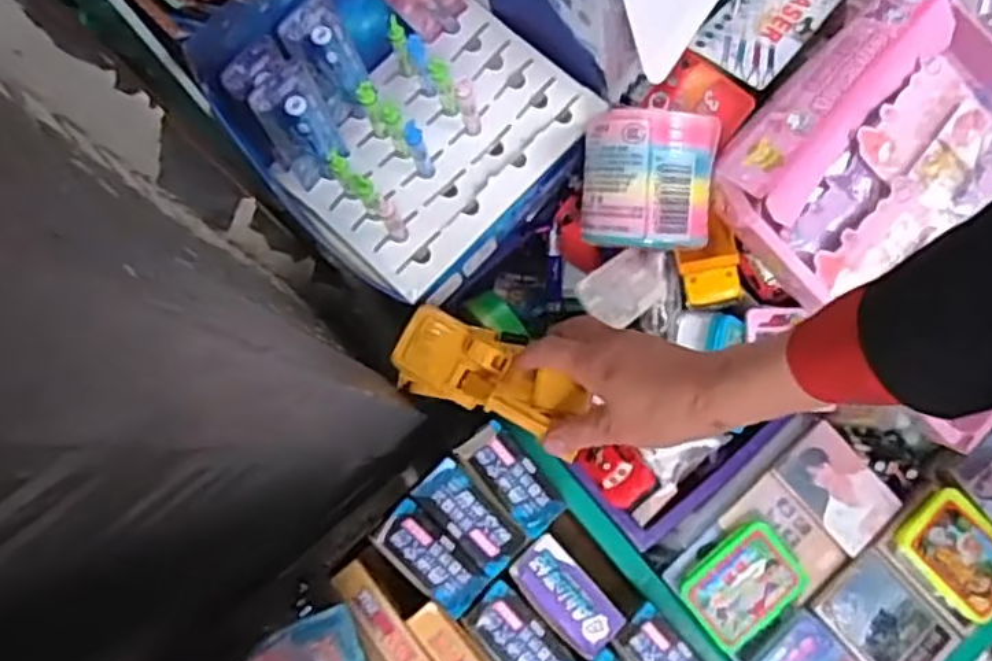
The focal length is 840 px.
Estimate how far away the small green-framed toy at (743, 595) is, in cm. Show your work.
Opposite edges: (698, 623), (788, 547)
True size ≈ 8.6 cm
Size in pixels = √((788 - 698)² + (623 - 547)²) = 118 px
Distance from the camera = focal length · true size / size in pixels = 840 · 8.6 / 118 = 61.2 cm
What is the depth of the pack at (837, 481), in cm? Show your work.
Opposite edges: (796, 443), (879, 532)
True size ≈ 9.2 cm
Size in pixels = √((879 - 796)² + (532 - 443)²) = 122 px
Distance from the camera = focal length · true size / size in pixels = 840 · 9.2 / 122 = 63.3 cm
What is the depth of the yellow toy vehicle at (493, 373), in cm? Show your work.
Opposite edges: (400, 335), (582, 412)
True size ≈ 13.4 cm
Size in pixels = √((582 - 400)² + (412 - 335)²) = 198 px
Distance from the camera = focal length · true size / size in pixels = 840 · 13.4 / 198 = 56.8 cm
